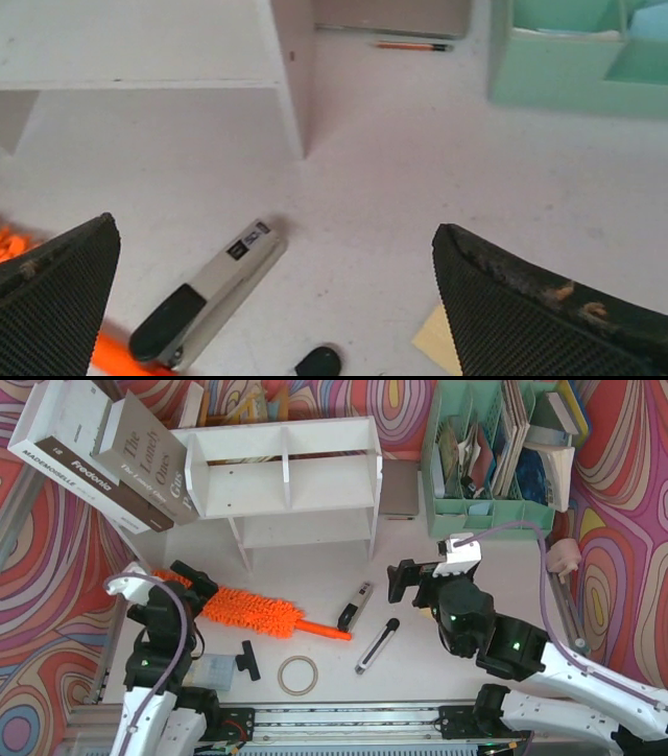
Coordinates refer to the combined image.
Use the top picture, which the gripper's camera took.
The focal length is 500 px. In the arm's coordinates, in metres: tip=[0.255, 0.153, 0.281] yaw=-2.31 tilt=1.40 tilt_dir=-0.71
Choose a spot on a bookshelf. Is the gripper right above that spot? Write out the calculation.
Bookshelf: pixel (272, 16)
Going straight down, the gripper lands at: (339, 371)
Error right in the image ~ -0.020 m
Error up in the image ~ 0.186 m
Image right, in the arm's axes = (cos(yaw), sin(yaw)) = (cos(-2.31), sin(-2.31)) = (-0.674, -0.739)
Image up, in the arm's axes = (-sin(yaw), cos(yaw)) = (0.739, -0.674)
Move = error right * image right + error up * image up = -0.020 * (-0.674, -0.739) + 0.186 * (0.739, -0.674) = (0.151, -0.111) m
Goal = tip + move = (0.255, 0.153) + (0.151, -0.111) = (0.406, 0.042) m
Distance to move = sqrt(0.151**2 + (-0.111)**2) = 0.187 m
Lined up (within 0.02 m)? 0.187 >= 0.02, so no
